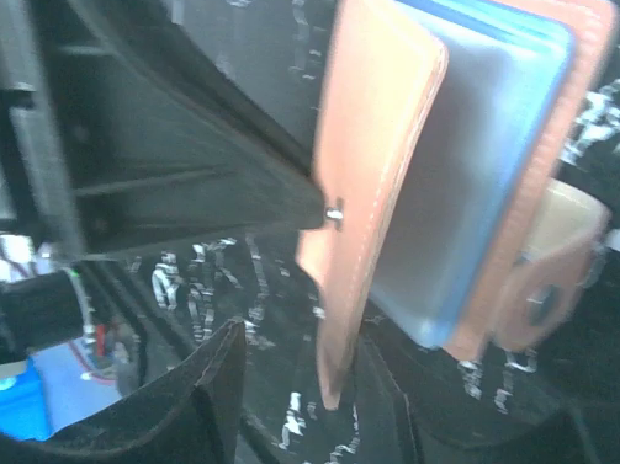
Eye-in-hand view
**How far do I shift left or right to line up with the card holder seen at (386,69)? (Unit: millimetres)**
21 to the right

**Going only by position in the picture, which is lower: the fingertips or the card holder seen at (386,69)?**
the fingertips

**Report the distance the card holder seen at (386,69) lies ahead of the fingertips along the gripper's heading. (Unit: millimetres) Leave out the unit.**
32

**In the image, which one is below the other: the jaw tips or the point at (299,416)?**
the point at (299,416)

